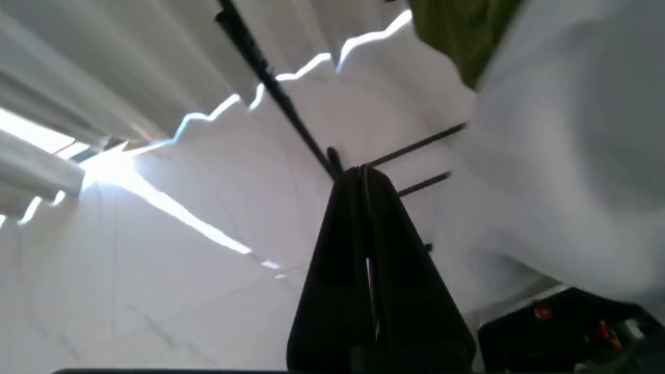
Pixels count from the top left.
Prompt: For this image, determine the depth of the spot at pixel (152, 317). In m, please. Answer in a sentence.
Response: I'd say 1.19 meters.

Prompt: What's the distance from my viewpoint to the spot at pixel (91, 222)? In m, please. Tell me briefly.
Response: Around 1.45 meters.

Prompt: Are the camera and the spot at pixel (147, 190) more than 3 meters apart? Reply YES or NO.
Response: NO

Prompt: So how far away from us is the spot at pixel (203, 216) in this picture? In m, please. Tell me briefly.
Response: Looks like 1.31 meters.

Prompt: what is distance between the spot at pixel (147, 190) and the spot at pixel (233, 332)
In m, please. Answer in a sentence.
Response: I get 0.75 meters.

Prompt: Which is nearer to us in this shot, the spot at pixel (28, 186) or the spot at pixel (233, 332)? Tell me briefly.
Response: Looks like the spot at pixel (233, 332).

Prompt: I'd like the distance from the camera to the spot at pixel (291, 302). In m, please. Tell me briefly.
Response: Roughly 1.08 meters.

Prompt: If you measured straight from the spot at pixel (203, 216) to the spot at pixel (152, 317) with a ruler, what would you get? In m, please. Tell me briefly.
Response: Just about 0.39 meters.

